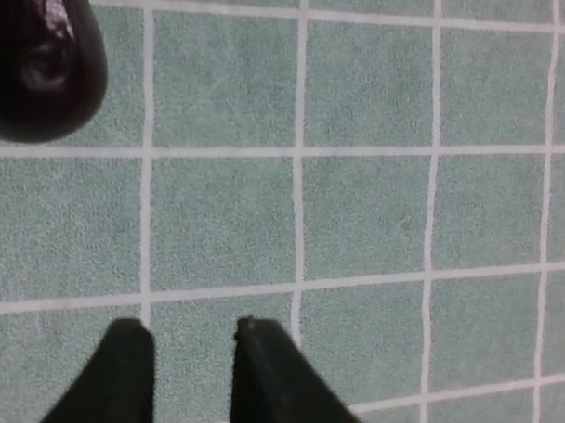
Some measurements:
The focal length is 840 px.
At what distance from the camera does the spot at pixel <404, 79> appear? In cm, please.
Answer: 25.7 centimeters
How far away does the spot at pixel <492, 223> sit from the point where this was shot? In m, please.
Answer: 0.281 meters
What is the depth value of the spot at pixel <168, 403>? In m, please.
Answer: 0.229 meters
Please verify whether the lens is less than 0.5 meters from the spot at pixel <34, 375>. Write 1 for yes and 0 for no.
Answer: 1
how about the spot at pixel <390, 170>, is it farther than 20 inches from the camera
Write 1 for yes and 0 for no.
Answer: 0
